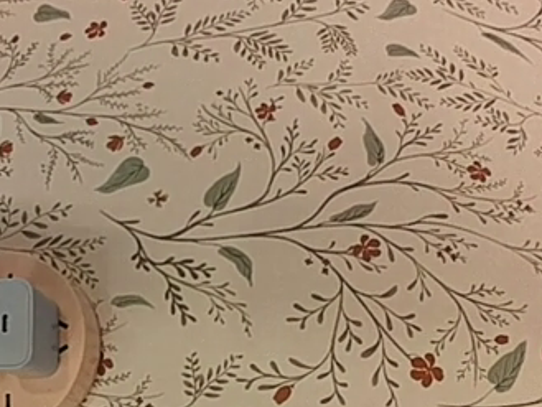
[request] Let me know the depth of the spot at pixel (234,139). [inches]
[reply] Its depth is about 13.6 in.
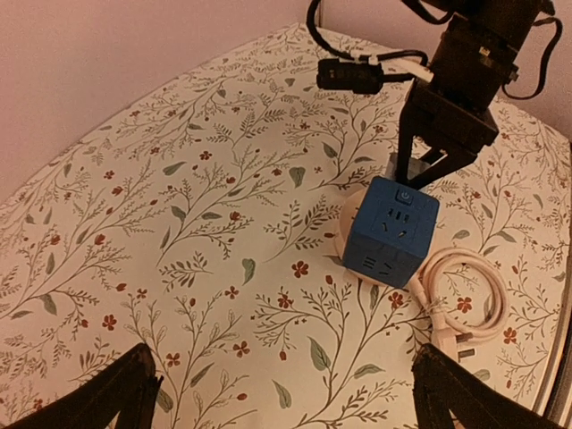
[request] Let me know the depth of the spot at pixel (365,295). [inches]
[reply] Its depth is about 10.6 in.
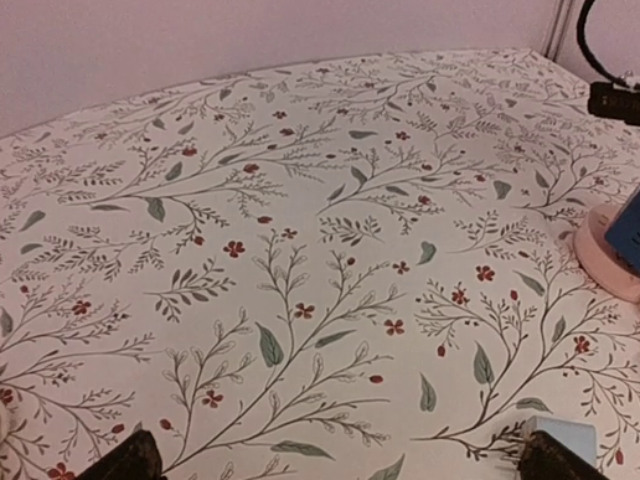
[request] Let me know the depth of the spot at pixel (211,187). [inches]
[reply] Its depth is about 14.9 in.
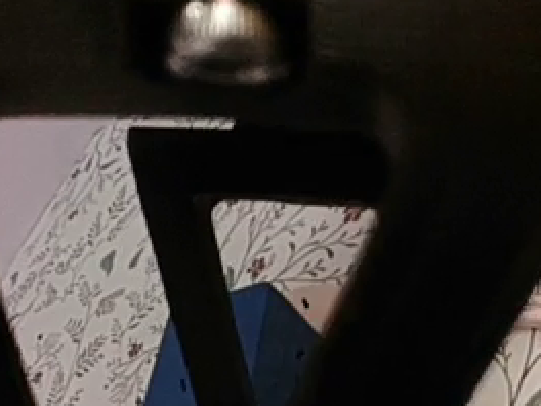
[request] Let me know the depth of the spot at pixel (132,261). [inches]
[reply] Its depth is about 22.3 in.
